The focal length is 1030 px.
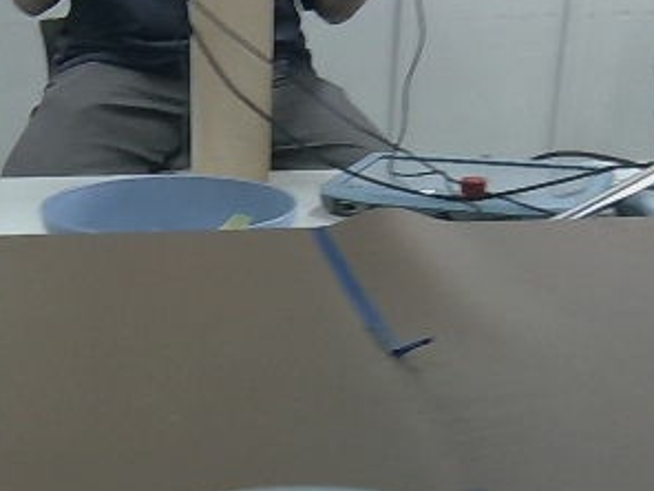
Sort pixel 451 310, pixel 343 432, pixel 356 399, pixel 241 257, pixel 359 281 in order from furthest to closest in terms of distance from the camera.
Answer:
pixel 241 257 > pixel 359 281 > pixel 451 310 > pixel 356 399 > pixel 343 432

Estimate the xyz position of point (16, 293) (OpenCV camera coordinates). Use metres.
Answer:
(-0.172, 0.026, 0.556)

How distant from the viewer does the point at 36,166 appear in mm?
1427

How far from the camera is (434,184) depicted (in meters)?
1.159

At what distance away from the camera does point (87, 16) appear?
1.629m

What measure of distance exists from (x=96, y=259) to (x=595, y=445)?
1.097ft

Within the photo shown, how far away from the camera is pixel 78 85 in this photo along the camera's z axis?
151.9 centimetres

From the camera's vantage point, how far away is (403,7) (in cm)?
256.9

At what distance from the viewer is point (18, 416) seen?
0.406 metres

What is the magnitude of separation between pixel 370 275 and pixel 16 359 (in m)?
0.219

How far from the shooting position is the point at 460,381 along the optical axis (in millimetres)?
455

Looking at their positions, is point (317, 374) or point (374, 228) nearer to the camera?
point (317, 374)

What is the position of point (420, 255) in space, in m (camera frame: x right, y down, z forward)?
(0.057, 0.006, 0.637)

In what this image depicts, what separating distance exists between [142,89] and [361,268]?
988 millimetres

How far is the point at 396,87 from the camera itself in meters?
2.614

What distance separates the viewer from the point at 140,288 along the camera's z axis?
0.565m

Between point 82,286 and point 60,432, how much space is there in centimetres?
18.3

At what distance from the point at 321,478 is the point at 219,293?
0.214m

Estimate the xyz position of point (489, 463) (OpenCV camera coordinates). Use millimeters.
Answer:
(60, 81, 384)

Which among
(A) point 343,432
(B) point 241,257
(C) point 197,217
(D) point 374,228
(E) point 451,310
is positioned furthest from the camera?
(C) point 197,217

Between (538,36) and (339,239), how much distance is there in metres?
2.097

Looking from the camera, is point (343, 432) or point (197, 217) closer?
point (343, 432)
